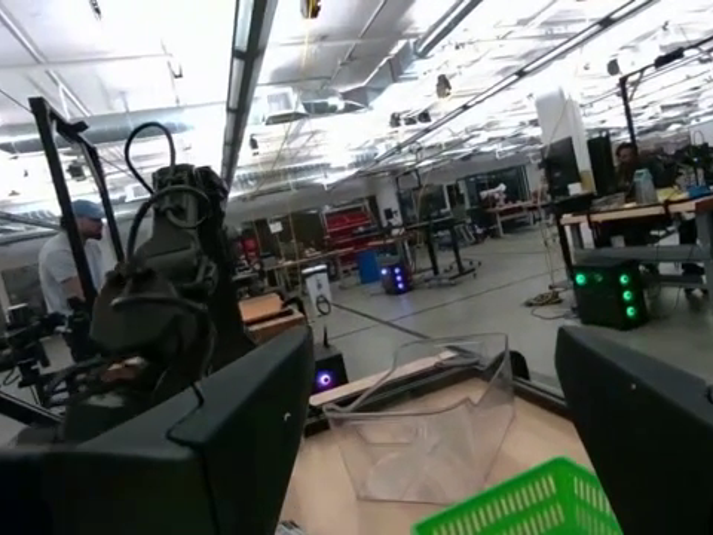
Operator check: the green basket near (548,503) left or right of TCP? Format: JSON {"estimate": "right"}
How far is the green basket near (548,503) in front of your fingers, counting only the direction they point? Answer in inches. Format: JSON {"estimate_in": 8.5}
